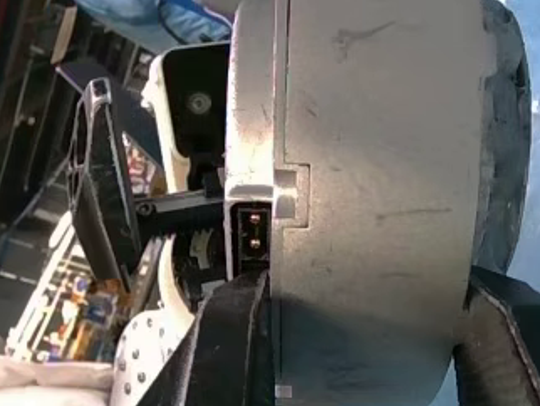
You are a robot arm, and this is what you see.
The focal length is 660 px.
**which one closer to camera, the motor housing at x=369, y=124 or the spot at x=203, y=175? Reply in plain English.**
The motor housing at x=369, y=124 is closest.

**which one closer to camera, the spot at x=264, y=71 or the spot at x=515, y=306? Reply in plain English.**
The spot at x=515, y=306 is closest.

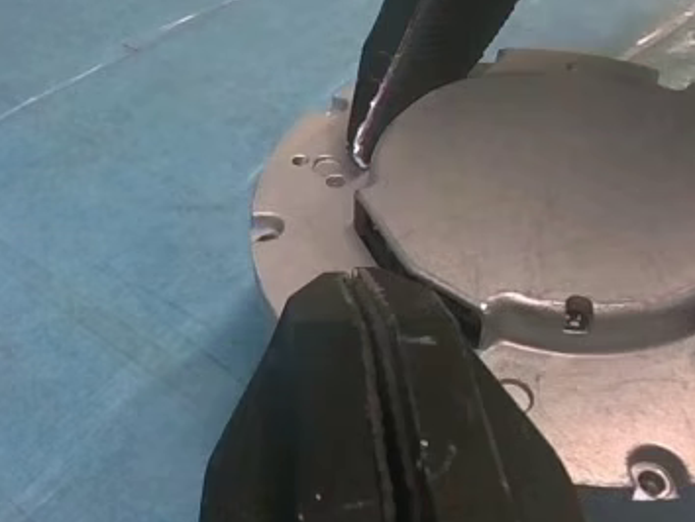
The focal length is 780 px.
**which one closer to camera, the motor housing at x=313, y=222 or the spot at x=472, y=283? Reply in plain English.**
The spot at x=472, y=283 is closest.

**which one closer to camera, the spot at x=430, y=381 or the spot at x=521, y=75? Reply in plain English.**
The spot at x=430, y=381 is closest.

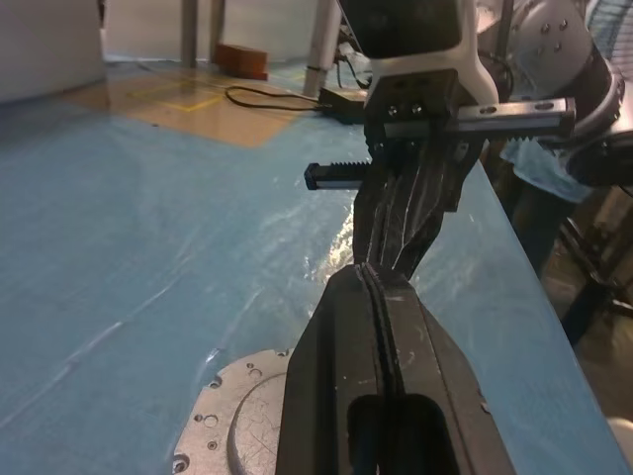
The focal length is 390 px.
**which one closer to camera, the spot at x=413, y=18 or the spot at x=135, y=195? Reply in plain English.**
The spot at x=413, y=18 is closest.

**which one closer to camera, the grey disc at x=242, y=417 or the spot at x=111, y=128? Reply in plain English.**
The grey disc at x=242, y=417 is closest.

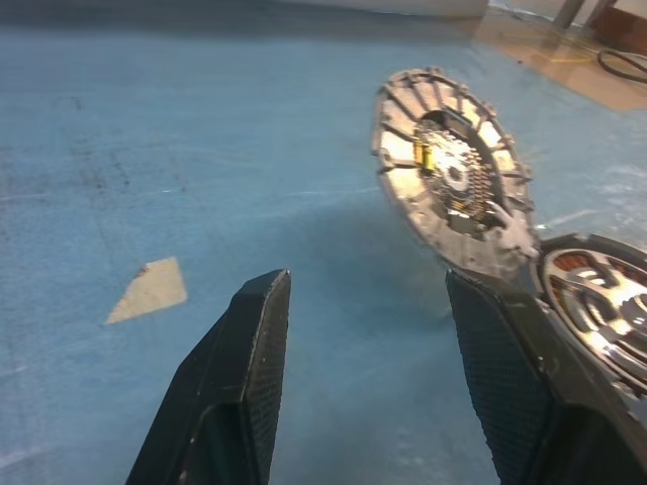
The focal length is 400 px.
**which one closer to camera, the spot at x=9, y=158 or the pale scrap at x=148, y=289? Reply in plain English.**
The pale scrap at x=148, y=289 is closest.

**which one closer to camera, the spot at x=317, y=342 or the spot at x=201, y=224? Reply in plain English.**
The spot at x=317, y=342 is closest.

